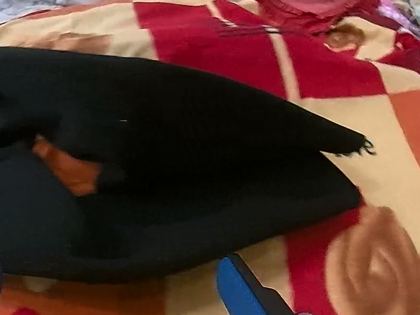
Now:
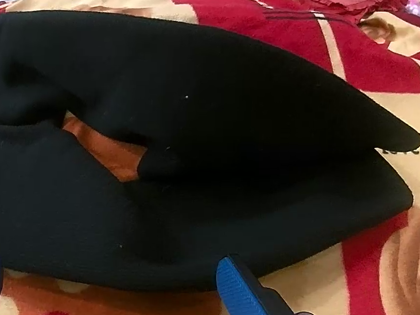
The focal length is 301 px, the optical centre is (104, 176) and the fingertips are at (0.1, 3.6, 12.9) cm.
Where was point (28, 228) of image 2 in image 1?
out of view
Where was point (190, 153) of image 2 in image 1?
[140, 167]
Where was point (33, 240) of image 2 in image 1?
[1, 247]
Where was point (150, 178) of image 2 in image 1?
[108, 190]
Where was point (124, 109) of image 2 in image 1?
[81, 132]
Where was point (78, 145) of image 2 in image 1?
[41, 164]
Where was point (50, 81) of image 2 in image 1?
[19, 106]
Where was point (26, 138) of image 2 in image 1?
out of view
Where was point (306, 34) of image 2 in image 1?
[257, 49]
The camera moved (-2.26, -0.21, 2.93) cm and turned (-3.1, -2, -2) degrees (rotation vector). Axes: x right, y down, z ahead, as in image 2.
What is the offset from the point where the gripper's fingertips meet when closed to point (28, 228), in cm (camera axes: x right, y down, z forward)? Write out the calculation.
Same point in image 1: out of view, so can't triangulate
Estimated depth ≈ 17.2 cm
Right of the camera = (x - centre x) · depth / focal length = (28 - 104) · 17.2 / 301 = -4.3 cm
Down from the camera = (y - centre y) · depth / focal length = (228 - 176) · 17.2 / 301 = 3.0 cm
From the fingertips = (right, down, depth) - fingertips = (-4.3, 3.0, 17.2) - (0.1, 3.6, 12.9) = (-4.4, -0.6, 4.3) cm
Between the fingers? no
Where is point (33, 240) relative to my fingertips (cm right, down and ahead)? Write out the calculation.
Same point in image 1: (1, 247)
Lens distortion: too large to triangulate
Estimated depth ≈ 16.6 cm
Right of the camera = (x - centre x) · depth / focal length = (33 - 104) · 16.6 / 301 = -3.9 cm
Down from the camera = (y - centre y) · depth / focal length = (240 - 176) · 16.6 / 301 = 3.5 cm
From the fingertips = (right, down, depth) - fingertips = (-3.9, 3.5, 16.6) - (0.1, 3.6, 12.9) = (-4.0, -0.1, 3.7) cm
Between the fingers? no
